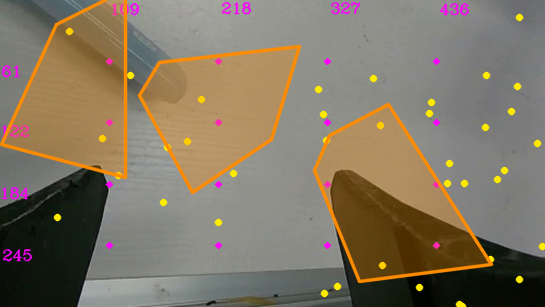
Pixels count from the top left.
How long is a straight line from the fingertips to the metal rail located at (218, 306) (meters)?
0.151 meters
